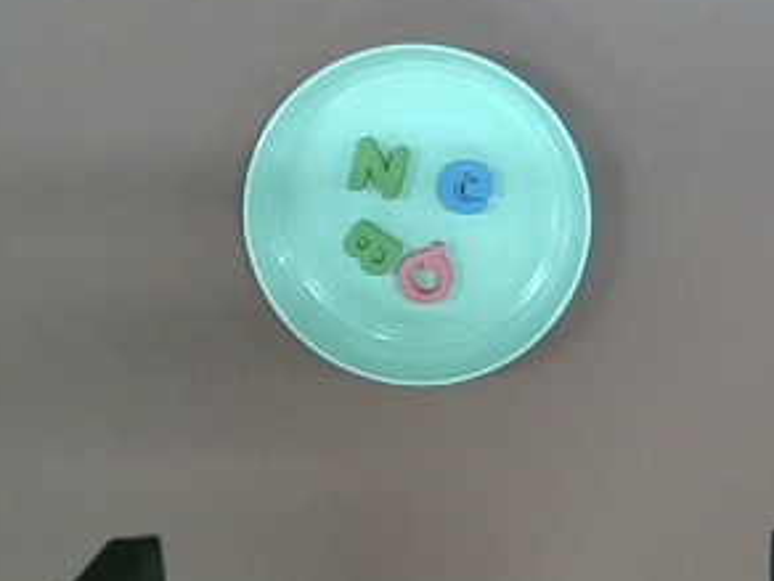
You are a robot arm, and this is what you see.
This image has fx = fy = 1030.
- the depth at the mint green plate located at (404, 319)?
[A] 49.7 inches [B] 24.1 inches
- [B]
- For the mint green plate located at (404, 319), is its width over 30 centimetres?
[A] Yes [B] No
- [B]
